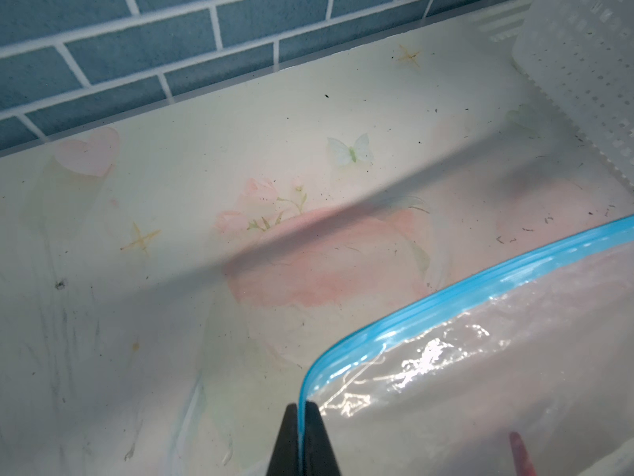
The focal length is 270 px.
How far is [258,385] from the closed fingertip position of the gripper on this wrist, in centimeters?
9.6

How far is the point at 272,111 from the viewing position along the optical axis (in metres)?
0.265

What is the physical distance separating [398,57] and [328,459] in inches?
14.05

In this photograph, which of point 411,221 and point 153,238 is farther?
point 411,221

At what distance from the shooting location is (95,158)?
0.733 ft

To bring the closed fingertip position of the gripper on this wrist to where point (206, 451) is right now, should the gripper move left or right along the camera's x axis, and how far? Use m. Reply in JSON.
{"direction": "left", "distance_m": 0.062}

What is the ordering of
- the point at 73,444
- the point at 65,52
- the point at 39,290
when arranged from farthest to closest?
the point at 65,52 → the point at 39,290 → the point at 73,444

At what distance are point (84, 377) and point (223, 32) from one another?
11.44 inches

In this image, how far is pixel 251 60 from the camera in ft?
0.978

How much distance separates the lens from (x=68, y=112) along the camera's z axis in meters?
0.239

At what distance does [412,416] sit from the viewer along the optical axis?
17.7cm

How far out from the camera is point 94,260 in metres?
0.191

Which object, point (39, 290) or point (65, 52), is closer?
point (39, 290)

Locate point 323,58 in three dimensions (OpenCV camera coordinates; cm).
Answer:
(0.5, -17.6, 30.1)

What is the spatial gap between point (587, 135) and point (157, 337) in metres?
0.431

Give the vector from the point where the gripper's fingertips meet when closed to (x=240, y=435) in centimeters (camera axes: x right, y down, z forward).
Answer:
(-4.2, 6.0, 7.0)

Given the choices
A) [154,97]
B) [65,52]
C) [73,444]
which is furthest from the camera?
[154,97]

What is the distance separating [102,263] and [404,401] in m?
0.239

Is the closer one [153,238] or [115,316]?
[115,316]

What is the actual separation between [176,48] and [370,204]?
0.221 metres

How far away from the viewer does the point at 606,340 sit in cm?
21.8

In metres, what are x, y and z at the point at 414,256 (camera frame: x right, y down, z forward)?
(0.079, 0.016, 0.225)

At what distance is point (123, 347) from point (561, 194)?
39.0 centimetres

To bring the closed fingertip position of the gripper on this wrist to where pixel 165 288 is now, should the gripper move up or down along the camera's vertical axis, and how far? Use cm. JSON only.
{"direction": "up", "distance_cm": 2.3}

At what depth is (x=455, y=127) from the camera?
0.287 metres

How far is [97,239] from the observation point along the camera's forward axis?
19.7 cm

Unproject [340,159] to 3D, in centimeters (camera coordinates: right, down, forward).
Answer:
(2.0, -6.6, 25.4)
